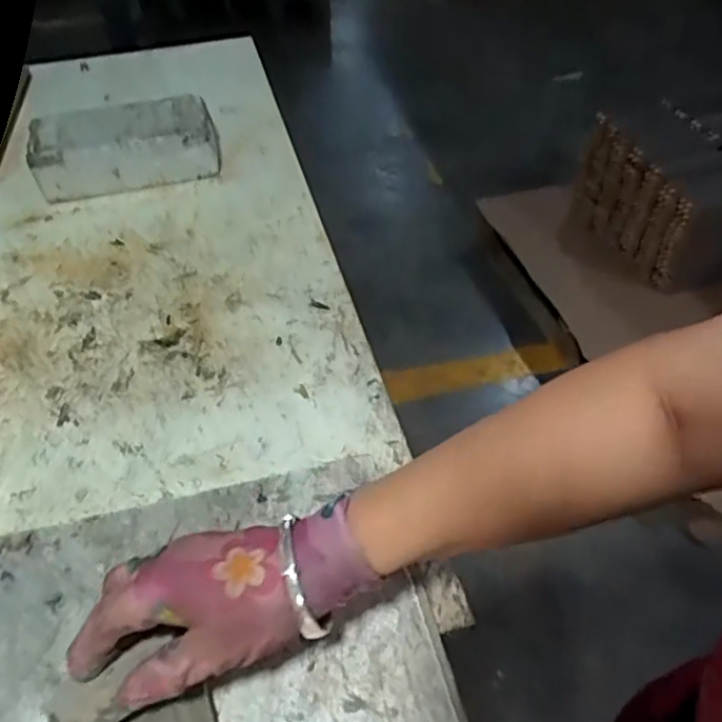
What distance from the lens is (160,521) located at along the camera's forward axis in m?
0.46

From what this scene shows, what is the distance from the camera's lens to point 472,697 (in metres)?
1.23

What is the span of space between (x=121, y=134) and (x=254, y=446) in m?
0.47

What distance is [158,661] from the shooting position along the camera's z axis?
1.043 ft

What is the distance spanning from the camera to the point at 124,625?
324 millimetres

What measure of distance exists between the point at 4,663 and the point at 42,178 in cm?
57.2

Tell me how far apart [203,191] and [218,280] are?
202 mm

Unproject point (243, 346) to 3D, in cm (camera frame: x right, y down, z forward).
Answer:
(-11.0, -1.3, 60.5)

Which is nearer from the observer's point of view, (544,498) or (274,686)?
(544,498)

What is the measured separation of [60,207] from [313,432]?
0.49 metres

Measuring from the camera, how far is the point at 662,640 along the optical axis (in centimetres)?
117.7

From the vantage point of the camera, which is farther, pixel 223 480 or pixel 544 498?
pixel 223 480

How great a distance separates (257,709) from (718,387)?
0.30m

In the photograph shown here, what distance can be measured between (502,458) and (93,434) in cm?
36.1

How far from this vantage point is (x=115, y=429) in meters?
0.54

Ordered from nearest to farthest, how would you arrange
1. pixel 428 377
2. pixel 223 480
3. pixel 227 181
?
pixel 223 480 < pixel 227 181 < pixel 428 377

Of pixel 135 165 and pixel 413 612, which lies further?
pixel 135 165

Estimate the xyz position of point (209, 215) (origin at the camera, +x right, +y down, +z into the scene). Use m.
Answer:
(-0.182, -0.175, 0.779)

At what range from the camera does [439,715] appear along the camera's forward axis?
36.5cm

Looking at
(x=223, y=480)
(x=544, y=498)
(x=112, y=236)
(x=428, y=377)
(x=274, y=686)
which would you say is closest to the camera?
(x=544, y=498)

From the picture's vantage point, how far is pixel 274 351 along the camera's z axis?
0.60 m

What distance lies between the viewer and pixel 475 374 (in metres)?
1.82

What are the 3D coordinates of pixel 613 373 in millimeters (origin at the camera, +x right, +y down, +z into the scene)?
(126, 6, 323)
